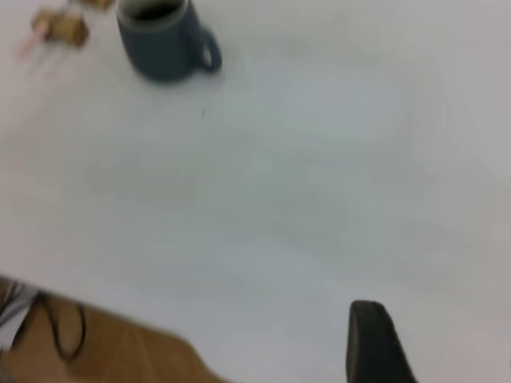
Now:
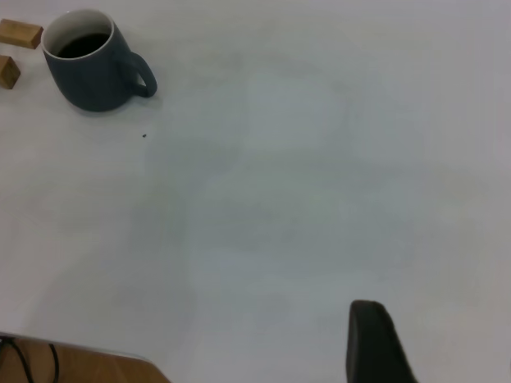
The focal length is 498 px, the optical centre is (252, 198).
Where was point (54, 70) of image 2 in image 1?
[124, 35]
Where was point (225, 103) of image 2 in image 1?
[289, 88]
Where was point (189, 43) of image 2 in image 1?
[260, 24]
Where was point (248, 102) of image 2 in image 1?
[312, 89]
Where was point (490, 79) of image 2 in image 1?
out of view
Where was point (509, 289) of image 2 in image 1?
out of view
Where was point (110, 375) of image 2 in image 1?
[133, 347]
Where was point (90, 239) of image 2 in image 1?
[140, 208]
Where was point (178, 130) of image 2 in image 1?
[238, 110]
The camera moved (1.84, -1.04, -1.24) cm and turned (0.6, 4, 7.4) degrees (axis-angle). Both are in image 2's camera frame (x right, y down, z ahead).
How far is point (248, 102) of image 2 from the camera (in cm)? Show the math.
Same point in image 1: (312, 89)
Lens distortion: small
Without the rotation = (312, 89) rotated by (-0.6, -4, -7.4) degrees = (263, 90)
Disparity in x = 263 - 248 = 15 px
Pixels from centre = 263 - 252 = 11 px
Depth = (focal length × move right - pixels from centre × move ahead) / disparity = (498 × 1.84 - 11 × (-1.24)) / 15 = (916.32 - (-13.64)) / 15 = 929.96 / 15 = 62.0 cm
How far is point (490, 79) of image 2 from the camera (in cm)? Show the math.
Same point in image 1: out of view, so can't triangulate
Depth by eye ≈ 62.0 cm
